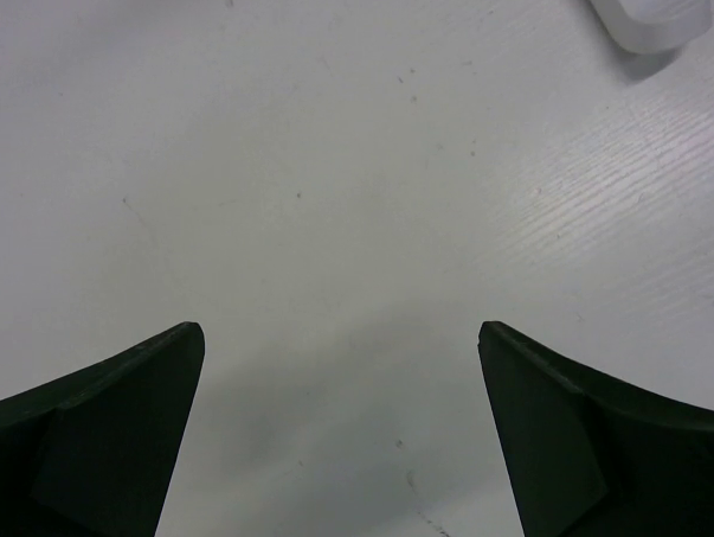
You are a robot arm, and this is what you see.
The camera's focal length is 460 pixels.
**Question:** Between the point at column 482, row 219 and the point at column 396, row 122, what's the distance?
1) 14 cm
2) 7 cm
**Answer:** 2

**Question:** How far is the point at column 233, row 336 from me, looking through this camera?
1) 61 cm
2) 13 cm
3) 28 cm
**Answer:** 3

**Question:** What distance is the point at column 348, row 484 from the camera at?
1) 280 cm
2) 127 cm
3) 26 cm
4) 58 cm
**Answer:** 3

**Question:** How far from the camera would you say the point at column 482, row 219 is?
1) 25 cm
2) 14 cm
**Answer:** 1

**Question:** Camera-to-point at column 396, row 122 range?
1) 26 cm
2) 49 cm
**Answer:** 1

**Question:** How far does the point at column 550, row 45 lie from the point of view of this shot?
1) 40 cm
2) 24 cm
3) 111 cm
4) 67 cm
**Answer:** 2

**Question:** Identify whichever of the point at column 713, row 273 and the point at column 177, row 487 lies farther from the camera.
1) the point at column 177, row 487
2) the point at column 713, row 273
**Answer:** 1

